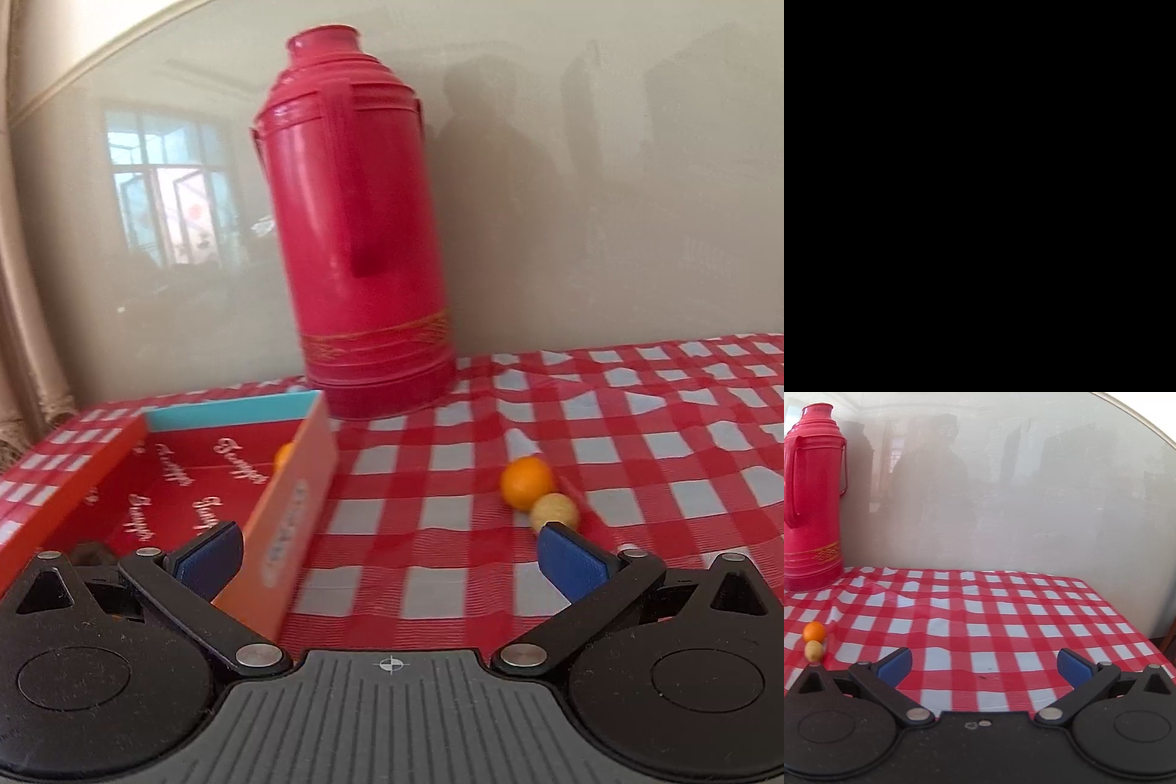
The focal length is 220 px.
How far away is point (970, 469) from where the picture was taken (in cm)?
43.4

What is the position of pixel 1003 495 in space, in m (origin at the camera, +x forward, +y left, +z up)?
(0.468, -0.050, 0.205)

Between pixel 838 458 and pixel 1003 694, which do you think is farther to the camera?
pixel 838 458

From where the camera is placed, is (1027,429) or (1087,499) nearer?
(1027,429)

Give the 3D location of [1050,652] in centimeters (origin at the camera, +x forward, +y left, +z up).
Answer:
(28.5, -9.5, -8.7)

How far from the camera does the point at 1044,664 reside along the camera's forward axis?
0.26 meters

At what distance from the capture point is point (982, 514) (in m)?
0.48

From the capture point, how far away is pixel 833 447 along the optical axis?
0.27 metres

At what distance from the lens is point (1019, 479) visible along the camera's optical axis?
1.499ft

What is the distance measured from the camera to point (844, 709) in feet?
0.17

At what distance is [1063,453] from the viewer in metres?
0.44

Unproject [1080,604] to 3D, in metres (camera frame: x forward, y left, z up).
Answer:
(0.429, -0.207, -0.032)

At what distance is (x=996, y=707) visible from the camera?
7.66 inches

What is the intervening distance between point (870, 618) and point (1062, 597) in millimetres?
363

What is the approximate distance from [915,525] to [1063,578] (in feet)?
1.28

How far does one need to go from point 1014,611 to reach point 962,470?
31.1cm

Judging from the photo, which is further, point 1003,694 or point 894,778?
point 1003,694

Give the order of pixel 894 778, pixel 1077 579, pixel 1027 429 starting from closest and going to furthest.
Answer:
pixel 894 778, pixel 1027 429, pixel 1077 579

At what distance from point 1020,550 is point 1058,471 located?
0.719 feet

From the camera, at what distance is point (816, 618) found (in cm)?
27.4

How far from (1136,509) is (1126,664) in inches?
19.69

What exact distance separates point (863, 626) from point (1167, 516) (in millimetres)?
901

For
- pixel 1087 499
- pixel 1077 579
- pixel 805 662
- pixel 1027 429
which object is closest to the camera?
pixel 805 662
